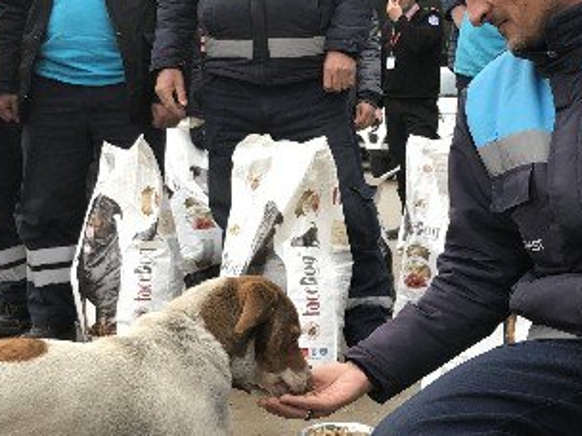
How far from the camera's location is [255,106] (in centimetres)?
557

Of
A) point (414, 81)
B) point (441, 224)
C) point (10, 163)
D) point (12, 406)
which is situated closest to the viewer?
point (12, 406)

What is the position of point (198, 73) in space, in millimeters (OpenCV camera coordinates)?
(-491, -769, 6378)

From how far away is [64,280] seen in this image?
6.14 metres

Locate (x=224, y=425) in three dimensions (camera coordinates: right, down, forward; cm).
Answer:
(-18, 55, 313)

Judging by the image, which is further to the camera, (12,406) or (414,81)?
(414,81)

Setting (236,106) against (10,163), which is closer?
(236,106)

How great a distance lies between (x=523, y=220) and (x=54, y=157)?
363 cm

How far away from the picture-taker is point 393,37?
1165 centimetres

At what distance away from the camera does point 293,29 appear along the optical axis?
5402 millimetres

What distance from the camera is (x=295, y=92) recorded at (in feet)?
18.2

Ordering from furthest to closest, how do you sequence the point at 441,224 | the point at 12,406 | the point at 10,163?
1. the point at 10,163
2. the point at 441,224
3. the point at 12,406

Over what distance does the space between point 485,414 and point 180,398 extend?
2.56 feet

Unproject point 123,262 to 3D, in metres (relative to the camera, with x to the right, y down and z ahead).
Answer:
(-0.77, 0.21, 5.49)

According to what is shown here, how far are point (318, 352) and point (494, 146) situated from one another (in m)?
2.40

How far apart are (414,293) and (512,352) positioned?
2.62m

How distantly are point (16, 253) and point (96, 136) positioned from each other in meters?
1.22

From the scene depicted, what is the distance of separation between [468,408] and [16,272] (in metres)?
4.56

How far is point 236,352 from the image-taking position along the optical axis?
320 centimetres

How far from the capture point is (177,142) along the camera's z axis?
647 centimetres

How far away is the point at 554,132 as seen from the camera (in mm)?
2754

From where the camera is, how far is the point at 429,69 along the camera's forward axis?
11.2m
